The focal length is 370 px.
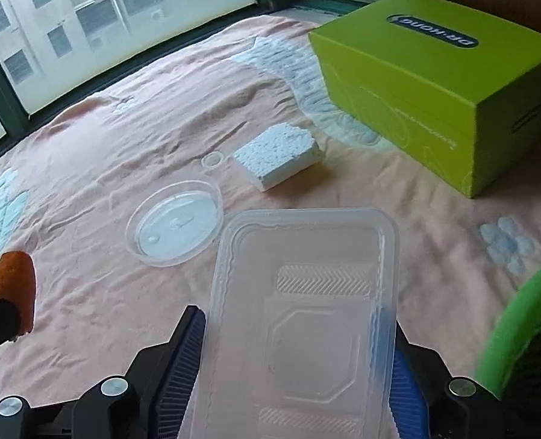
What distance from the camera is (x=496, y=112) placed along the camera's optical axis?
20.4cm

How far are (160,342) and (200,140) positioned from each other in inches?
9.35

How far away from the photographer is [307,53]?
0.505 meters

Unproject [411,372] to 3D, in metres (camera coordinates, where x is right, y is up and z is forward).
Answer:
(0.034, -0.037, 0.081)

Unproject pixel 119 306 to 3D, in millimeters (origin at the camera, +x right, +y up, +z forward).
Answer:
(-118, -67, 267)

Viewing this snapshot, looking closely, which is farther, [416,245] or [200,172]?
[200,172]

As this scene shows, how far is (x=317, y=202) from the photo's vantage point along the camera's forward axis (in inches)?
11.41

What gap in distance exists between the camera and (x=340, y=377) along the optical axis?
0.097m

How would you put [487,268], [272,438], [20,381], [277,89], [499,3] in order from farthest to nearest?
[277,89] > [499,3] > [20,381] > [487,268] > [272,438]

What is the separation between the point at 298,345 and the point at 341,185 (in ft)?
0.680

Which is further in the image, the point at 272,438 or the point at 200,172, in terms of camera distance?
the point at 200,172

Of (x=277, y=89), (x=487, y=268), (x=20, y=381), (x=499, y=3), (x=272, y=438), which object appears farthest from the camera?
(x=277, y=89)

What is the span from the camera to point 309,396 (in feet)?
0.325

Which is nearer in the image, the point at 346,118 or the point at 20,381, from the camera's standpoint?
the point at 20,381

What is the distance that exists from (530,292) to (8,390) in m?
0.380

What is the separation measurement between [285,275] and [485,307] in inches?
5.84

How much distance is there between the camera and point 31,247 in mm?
349

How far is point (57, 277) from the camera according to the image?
0.307 metres

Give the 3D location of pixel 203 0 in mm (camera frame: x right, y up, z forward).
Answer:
(-149, 469, 691)

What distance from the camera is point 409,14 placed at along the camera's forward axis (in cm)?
29.7

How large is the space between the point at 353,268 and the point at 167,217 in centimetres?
24.8

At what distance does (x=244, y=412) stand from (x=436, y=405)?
60 mm

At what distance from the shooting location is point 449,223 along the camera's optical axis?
0.786ft
